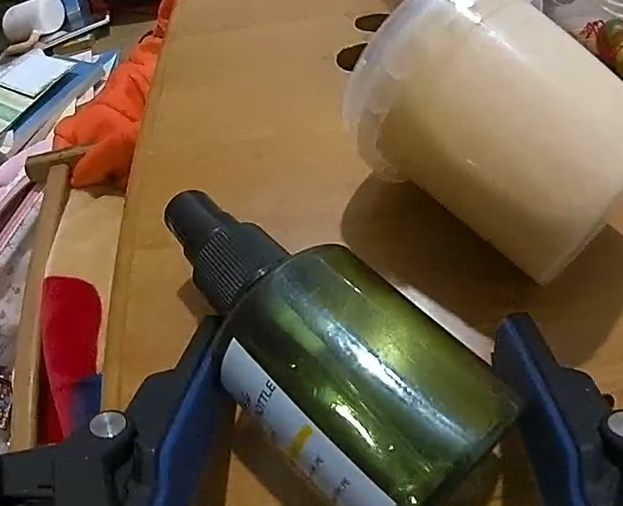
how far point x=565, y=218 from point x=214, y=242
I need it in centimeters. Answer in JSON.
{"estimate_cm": 7.6}
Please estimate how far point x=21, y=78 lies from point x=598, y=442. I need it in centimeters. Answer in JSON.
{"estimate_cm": 82.6}
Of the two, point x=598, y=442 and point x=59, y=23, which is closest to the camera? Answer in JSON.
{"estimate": "point x=598, y=442"}
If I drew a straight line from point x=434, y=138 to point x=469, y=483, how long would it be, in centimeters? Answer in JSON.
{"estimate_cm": 7.9}
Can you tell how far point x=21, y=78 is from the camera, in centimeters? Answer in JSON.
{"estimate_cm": 66.2}
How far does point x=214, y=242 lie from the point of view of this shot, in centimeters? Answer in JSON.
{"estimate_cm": 11.4}
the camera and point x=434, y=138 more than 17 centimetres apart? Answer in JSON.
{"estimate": false}
